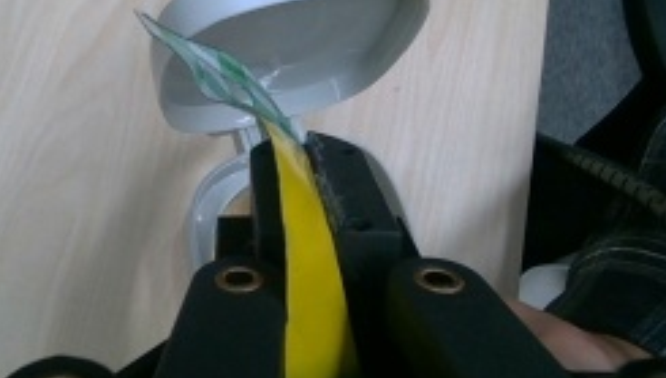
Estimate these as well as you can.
> The surface at column 63, row 178 is how far from the camera? No need to be exact.
28 centimeters
> Depth estimate for the surface at column 139, row 232, please. No need to be exact.
28 centimeters
> Which one is more in the foreground, the surface at column 139, row 161 or the surface at column 218, row 107?
The surface at column 218, row 107
> Of the surface at column 441, row 172 and the surface at column 352, row 202, which one is farther from the camera?
The surface at column 441, row 172
